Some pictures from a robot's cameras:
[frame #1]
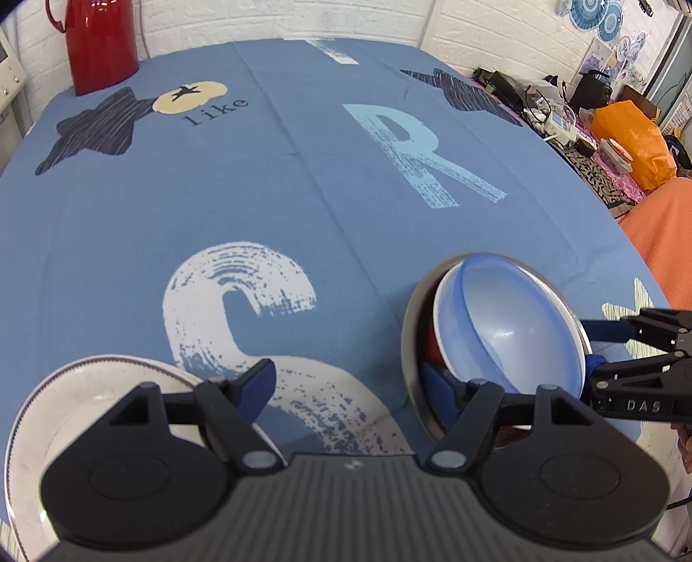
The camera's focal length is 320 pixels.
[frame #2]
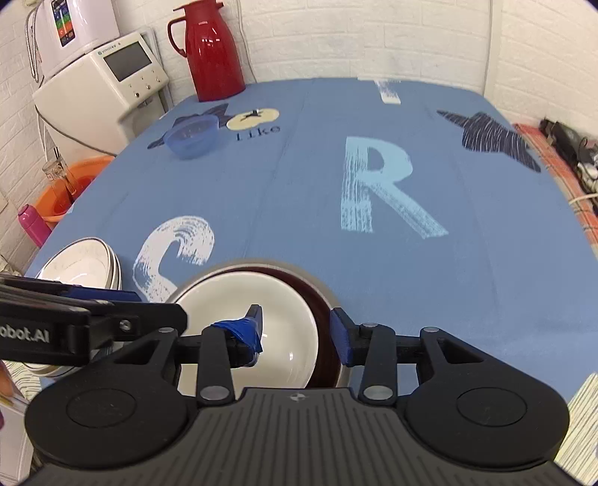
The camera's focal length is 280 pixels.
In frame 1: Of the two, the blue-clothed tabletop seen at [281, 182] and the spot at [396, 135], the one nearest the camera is the blue-clothed tabletop seen at [281, 182].
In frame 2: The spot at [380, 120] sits 45.6 cm from the camera.
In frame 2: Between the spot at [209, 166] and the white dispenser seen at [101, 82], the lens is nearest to the spot at [209, 166].
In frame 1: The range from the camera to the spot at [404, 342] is 15.6 cm.
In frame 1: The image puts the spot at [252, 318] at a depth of 19.8 cm.
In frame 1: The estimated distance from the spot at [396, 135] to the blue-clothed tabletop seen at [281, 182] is 16.4 cm.
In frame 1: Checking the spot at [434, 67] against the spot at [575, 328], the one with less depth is the spot at [575, 328].
